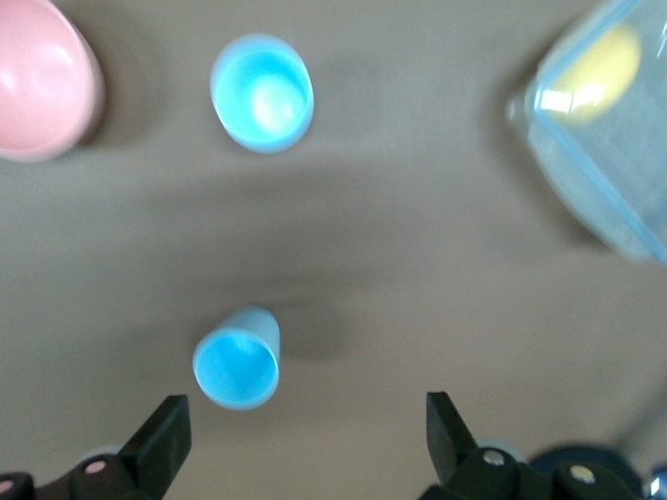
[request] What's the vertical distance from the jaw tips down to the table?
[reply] 26.0cm
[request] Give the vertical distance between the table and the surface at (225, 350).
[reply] 2.2cm
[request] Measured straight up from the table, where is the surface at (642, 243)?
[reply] 6.3cm
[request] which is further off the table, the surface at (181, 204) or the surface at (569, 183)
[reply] The surface at (569, 183)
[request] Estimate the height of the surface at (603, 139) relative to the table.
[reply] 5.6cm
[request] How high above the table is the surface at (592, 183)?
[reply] 5.9cm
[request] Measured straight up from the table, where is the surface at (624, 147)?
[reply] 5.6cm
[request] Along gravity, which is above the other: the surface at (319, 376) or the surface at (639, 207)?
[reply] The surface at (639, 207)
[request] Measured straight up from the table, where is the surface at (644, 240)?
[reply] 6.4cm
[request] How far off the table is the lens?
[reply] 40.3cm
